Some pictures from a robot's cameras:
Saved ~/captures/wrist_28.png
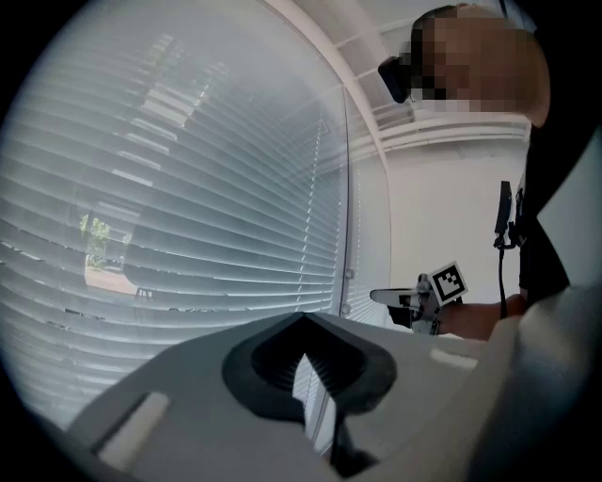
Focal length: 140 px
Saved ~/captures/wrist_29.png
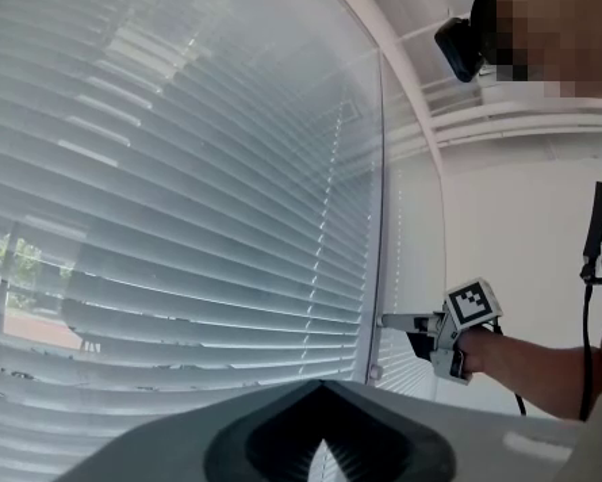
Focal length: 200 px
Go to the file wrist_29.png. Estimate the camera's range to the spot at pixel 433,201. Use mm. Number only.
1079
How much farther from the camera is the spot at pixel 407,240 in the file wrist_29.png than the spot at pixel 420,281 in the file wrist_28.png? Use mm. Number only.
386
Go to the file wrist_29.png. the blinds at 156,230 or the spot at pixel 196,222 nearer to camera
blinds at 156,230
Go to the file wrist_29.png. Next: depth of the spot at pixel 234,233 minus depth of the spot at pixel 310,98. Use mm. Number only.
-134
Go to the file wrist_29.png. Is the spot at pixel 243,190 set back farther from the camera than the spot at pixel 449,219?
no
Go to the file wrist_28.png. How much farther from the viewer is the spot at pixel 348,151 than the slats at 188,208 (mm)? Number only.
410
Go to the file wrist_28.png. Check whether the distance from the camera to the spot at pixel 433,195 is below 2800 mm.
yes
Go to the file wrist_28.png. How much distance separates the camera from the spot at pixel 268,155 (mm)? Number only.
248
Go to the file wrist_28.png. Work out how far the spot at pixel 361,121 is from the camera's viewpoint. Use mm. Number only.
832
